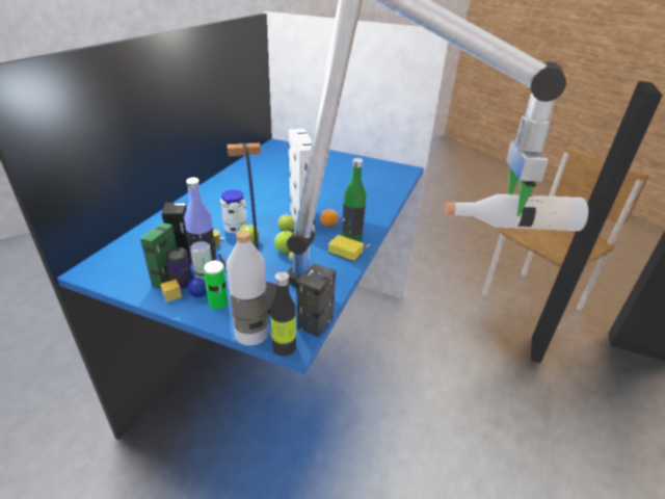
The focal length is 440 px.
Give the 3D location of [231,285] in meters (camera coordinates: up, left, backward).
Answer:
(-0.084, 0.239, -1.033)

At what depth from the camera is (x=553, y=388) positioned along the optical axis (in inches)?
81.74

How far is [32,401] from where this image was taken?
1.90 m

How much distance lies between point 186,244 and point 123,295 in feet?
0.76

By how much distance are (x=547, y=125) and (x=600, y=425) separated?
1635mm

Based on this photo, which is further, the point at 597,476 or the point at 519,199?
the point at 597,476

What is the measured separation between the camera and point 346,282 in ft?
4.45

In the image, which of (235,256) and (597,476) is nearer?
(235,256)

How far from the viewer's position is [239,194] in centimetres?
150.7

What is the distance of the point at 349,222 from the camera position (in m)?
1.47

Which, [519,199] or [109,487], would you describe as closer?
[519,199]

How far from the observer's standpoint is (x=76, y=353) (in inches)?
83.89

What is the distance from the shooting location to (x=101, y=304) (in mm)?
1505

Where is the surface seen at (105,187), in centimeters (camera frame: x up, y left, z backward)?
(19.7, 72.4, -140.0)

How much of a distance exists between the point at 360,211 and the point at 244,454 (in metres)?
1.08

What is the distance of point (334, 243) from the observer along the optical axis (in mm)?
1457

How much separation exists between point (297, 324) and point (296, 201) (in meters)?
0.52
